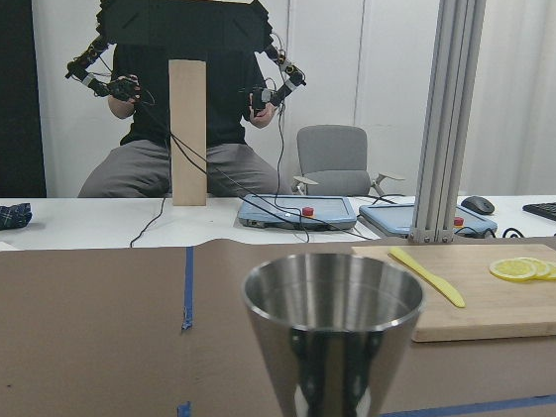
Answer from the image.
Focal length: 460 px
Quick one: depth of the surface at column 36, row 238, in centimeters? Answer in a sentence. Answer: The camera sees the surface at column 36, row 238 at a depth of 103 cm.
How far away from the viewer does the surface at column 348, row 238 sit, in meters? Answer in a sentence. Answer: The surface at column 348, row 238 is at a depth of 1.10 m.
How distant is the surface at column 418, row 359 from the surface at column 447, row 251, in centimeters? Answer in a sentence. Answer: The surface at column 447, row 251 and the surface at column 418, row 359 are 29 cm apart.
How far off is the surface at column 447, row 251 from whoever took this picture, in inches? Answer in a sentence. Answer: The estimated depth of the surface at column 447, row 251 from the camera is 27 in.
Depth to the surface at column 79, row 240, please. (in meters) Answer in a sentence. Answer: The camera is separated from the surface at column 79, row 240 by 1.03 m.
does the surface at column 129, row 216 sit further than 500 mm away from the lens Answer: Yes.
